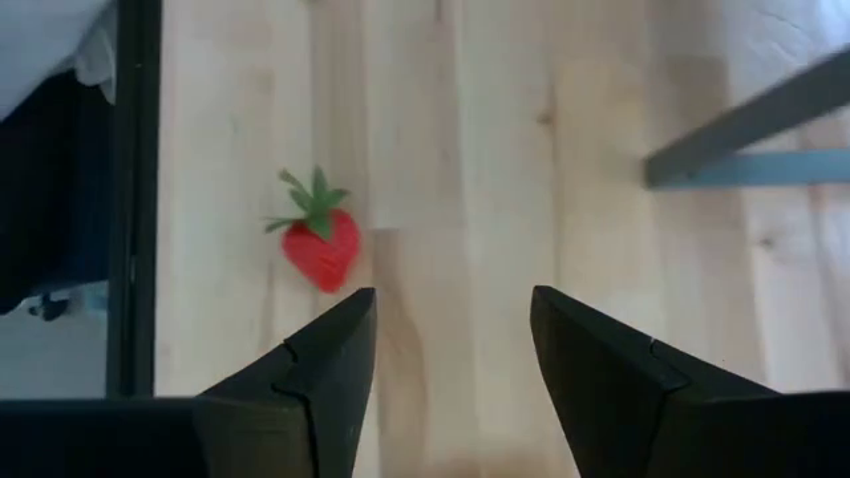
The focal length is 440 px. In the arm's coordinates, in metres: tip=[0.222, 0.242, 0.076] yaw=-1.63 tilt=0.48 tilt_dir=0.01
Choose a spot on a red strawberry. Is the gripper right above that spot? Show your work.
Red strawberry: pixel (319, 239)
Spot straight below the gripper: (454, 299)
Error right in the picture ≈ -0.053 m
Error up in the picture ≈ 0.024 m
Picture right, in the arm's axes = (cos(yaw), sin(yaw)) = (cos(-1.63), sin(-1.63)) = (-0.059, -0.998)
Picture up, in the arm's axes = (-sin(yaw), cos(yaw)) = (0.998, -0.059)
Move = error right * picture right + error up * picture up = -0.053 * (-0.059, -0.998) + 0.024 * (0.998, -0.059) = (0.027, 0.051) m
Goal = tip + move = (0.222, 0.242) + (0.027, 0.051) = (0.249, 0.293) m
Length of the move = sqrt(0.027^2 + 0.051^2) = 0.058 m
Lined up (within 0.02 m)? 0.058 >= 0.02, so no
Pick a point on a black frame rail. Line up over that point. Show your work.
Black frame rail: pixel (133, 199)
Spot straight below the gripper: (454, 299)
Error right in the picture ≈ -0.143 m
Error up in the picture ≈ 0.044 m
Picture right, in the arm's axes = (cos(yaw), sin(yaw)) = (cos(-1.63), sin(-1.63)) = (-0.059, -0.998)
Picture up, in the arm's axes = (-sin(yaw), cos(yaw)) = (0.998, -0.059)
Move = error right * picture right + error up * picture up = -0.143 * (-0.059, -0.998) + 0.044 * (0.998, -0.059) = (0.052, 0.140) m
Goal = tip + move = (0.222, 0.242) + (0.052, 0.140) = (0.274, 0.382) m
Length of the move = sqrt(0.052^2 + 0.140^2) = 0.149 m
Lined up before moving (within 0.02 m)? 0.149 >= 0.02, so no
